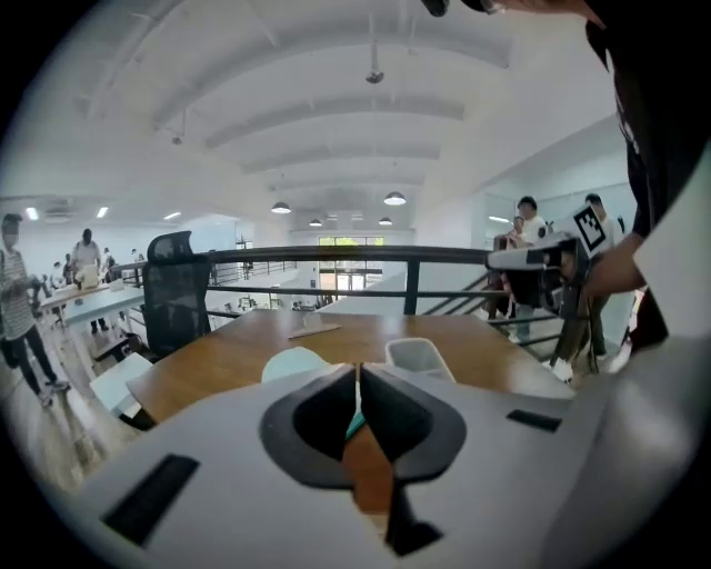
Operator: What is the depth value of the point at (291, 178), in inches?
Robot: 178.3 in
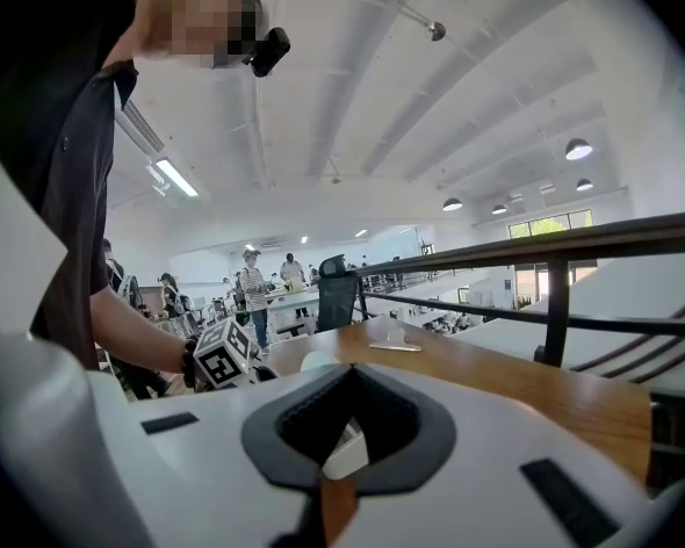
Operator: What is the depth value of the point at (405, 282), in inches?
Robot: 226.9 in
